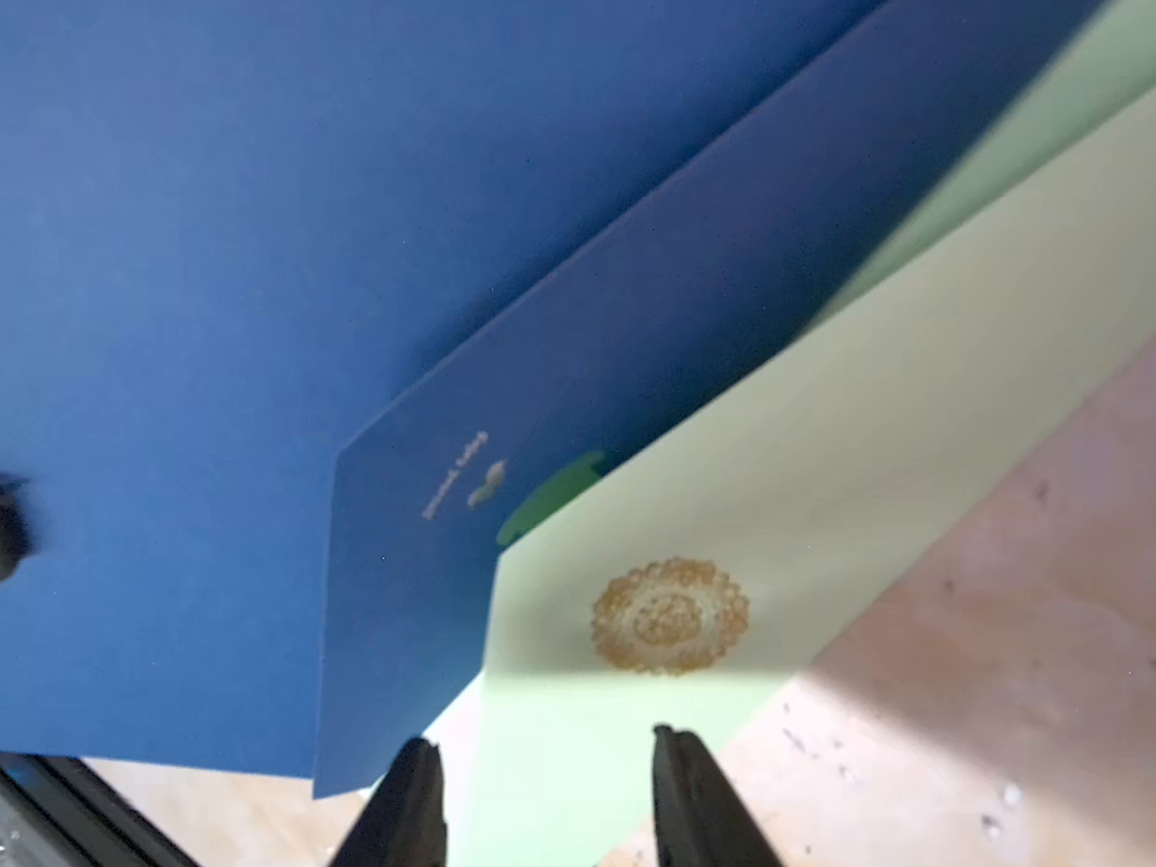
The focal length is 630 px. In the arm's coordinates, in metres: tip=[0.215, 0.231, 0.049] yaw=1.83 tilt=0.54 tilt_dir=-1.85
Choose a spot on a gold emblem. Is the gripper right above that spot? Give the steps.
Gold emblem: pixel (667, 624)
Spot straight below the gripper: (620, 669)
Offset right in the picture ≈ 0.008 m
Offset up in the picture ≈ 0.011 m
Picture right, in the arm's axes = (cos(yaw), sin(yaw)) = (cos(1.83), sin(1.83)) = (-0.256, 0.967)
Picture up, in the arm's axes = (-sin(yaw), cos(yaw)) = (-0.967, -0.256)
Move = offset right · picture right + offset up · picture up = 0.008 · (-0.256, 0.967) + 0.011 · (-0.967, -0.256) = (-0.013, 0.005) m
Target = tip + move = (0.215, 0.231) + (-0.013, 0.005) = (0.202, 0.236) m
Length of the move = √((-0.013)² + 0.005²) = 0.014 m
Lined up (within 0.02 m)? 0.014 < 0.02, so yes
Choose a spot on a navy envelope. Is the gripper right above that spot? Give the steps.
Navy envelope: pixel (279, 110)
Spot straight below the gripper: (620, 669)
Offset right in the picture ≈ -0.029 m
Offset up in the picture ≈ 0.086 m
Picture right, in the arm's axes = (cos(yaw), sin(yaw)) = (cos(1.83), sin(1.83)) = (-0.256, 0.967)
Picture up, in the arm's axes = (-sin(yaw), cos(yaw)) = (-0.967, -0.256)
Move = offset right · picture right + offset up · picture up = -0.029 · (-0.256, 0.967) + 0.086 · (-0.967, -0.256) = (-0.076, -0.050) m
Target = tip + move = (0.215, 0.231) + (-0.076, -0.050) = (0.139, 0.181) m
Length of the move = √((-0.076)² + (-0.050)²) = 0.091 m
Lined up (within 0.02 m)? 0.091 ≥ 0.02, so no
